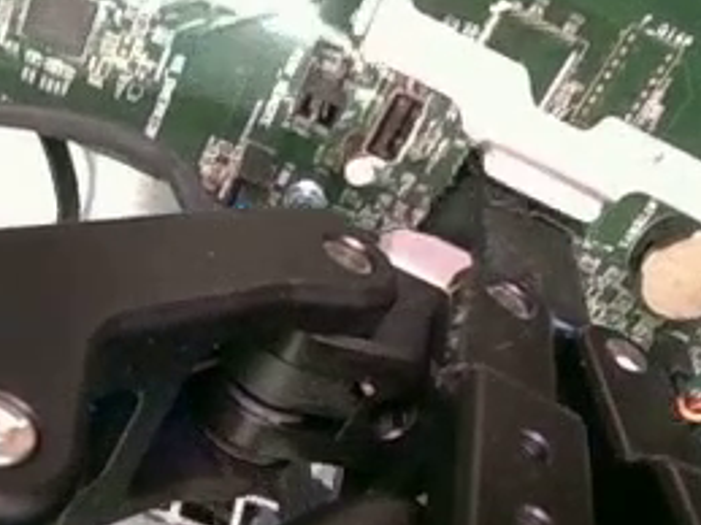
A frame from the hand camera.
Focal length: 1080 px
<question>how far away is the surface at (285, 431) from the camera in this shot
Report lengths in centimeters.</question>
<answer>Around 10.9 cm</answer>
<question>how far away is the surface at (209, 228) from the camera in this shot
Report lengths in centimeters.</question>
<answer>Around 10.8 cm</answer>
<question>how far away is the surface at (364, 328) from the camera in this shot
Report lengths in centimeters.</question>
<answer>Around 11.5 cm</answer>
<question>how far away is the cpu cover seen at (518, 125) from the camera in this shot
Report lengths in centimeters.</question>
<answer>Around 14.1 cm</answer>
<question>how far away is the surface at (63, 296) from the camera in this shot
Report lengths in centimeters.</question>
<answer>Around 8.7 cm</answer>
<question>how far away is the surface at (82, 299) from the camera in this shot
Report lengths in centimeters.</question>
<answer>Around 8.8 cm</answer>
